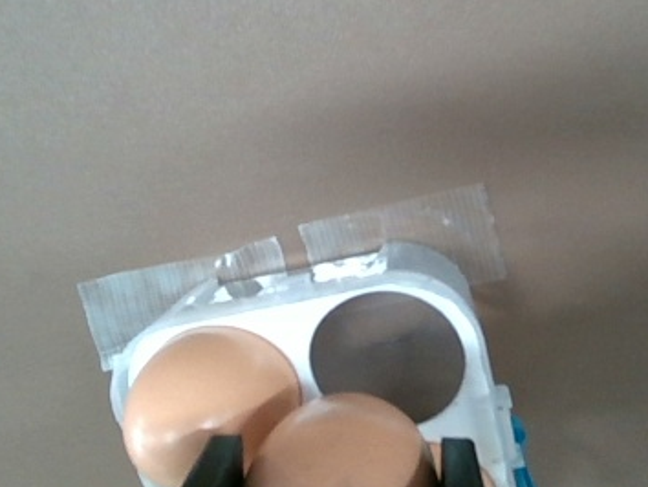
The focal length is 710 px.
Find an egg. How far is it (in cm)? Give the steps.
Pixel: (216, 379)
Edge pixels: (145, 473), (261, 339)
Size in pixels = sqrt((261 - 145)^2 + (473 - 339)^2) = 177 px
True size: about 4.4 cm
Distance = focal length * true size / size in pixels = 710 * 4.4 / 177 = 17.6 cm
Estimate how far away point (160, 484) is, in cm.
18.4
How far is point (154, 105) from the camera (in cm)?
20.9
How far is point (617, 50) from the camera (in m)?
0.194
